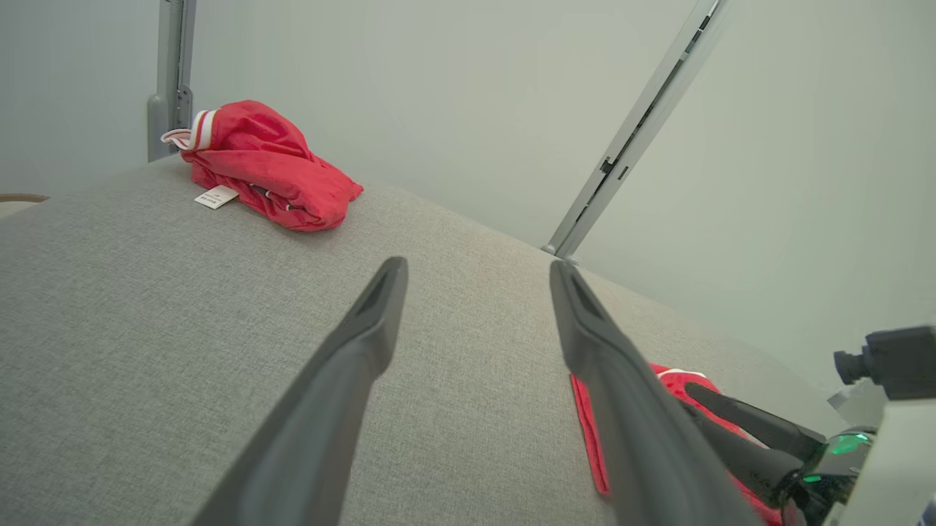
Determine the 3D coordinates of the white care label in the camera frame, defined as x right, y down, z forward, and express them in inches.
-9.6, -2.2, 13.7
